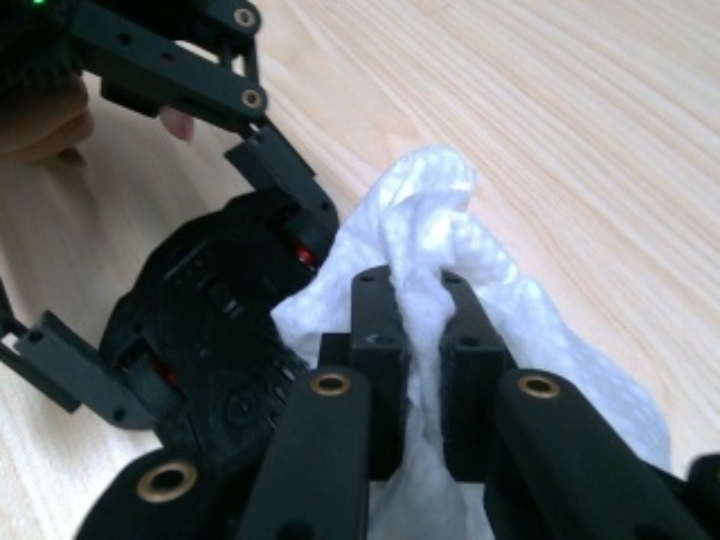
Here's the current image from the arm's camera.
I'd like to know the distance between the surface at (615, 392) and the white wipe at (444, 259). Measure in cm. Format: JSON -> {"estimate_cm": 3.7}
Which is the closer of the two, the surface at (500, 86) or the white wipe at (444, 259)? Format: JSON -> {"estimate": "white wipe at (444, 259)"}
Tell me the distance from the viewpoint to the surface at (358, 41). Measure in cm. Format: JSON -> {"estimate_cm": 24.3}
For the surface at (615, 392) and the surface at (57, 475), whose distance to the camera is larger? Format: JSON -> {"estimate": "surface at (57, 475)"}
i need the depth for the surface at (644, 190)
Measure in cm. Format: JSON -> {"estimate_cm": 19.4}
